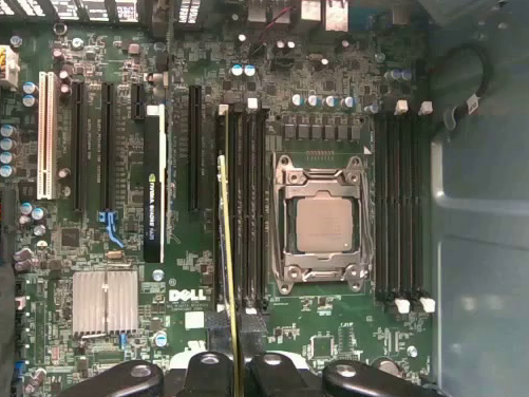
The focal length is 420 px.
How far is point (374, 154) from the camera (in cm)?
32.5
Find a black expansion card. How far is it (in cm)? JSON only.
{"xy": [153, 187], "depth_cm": 23.3}
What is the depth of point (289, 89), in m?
0.317
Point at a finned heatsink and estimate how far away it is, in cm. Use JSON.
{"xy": [105, 300], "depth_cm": 28.7}
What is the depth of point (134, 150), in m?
0.302
